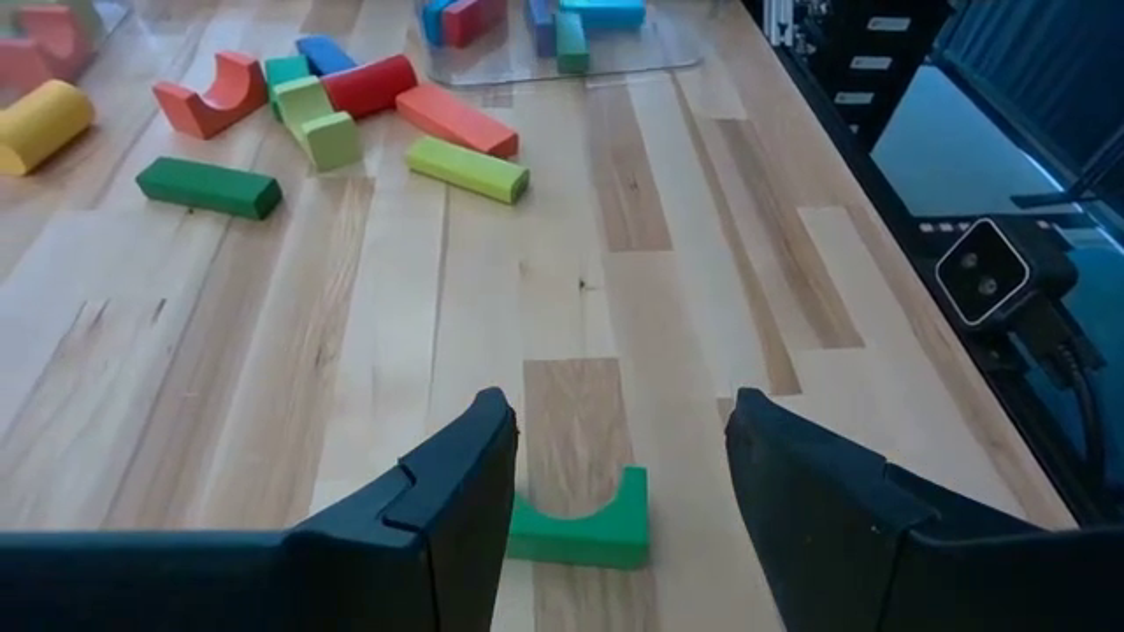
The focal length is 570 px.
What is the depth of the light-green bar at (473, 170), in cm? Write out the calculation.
Real size ≈ 8.0 cm
Endpoints: (408, 149), (526, 188)
Apparent size = √((526 - 408)² + (188 - 149)²) = 124 px
Depth = focal length · real size / apparent size = 570 · 8.0 / 124 = 36.8 cm
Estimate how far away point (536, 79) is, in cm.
43.9
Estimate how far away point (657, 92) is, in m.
0.44
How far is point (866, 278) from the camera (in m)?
0.33
